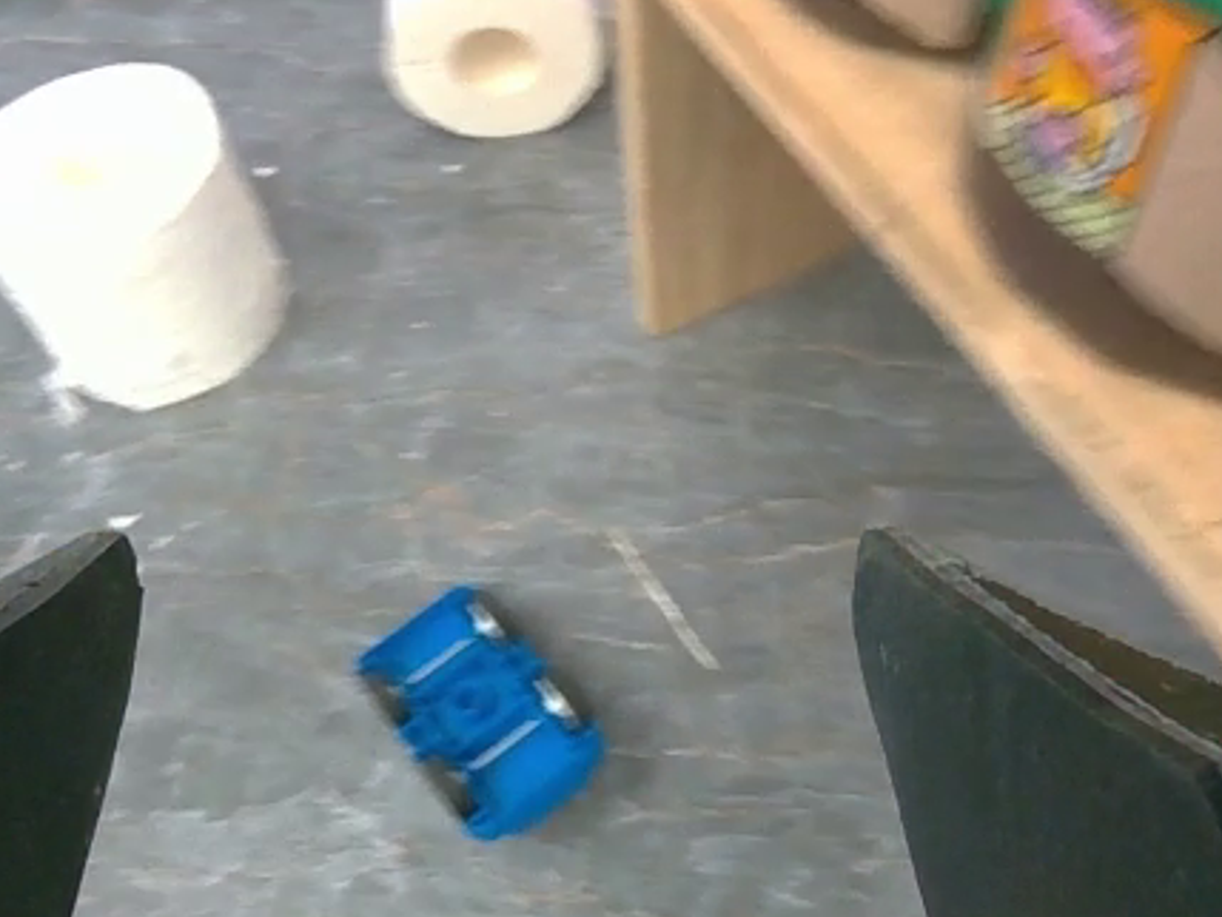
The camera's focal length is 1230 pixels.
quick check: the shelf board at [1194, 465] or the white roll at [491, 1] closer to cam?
The shelf board.
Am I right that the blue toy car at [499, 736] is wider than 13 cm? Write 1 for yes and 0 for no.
0
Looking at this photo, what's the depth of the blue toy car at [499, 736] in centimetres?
42.1 cm.
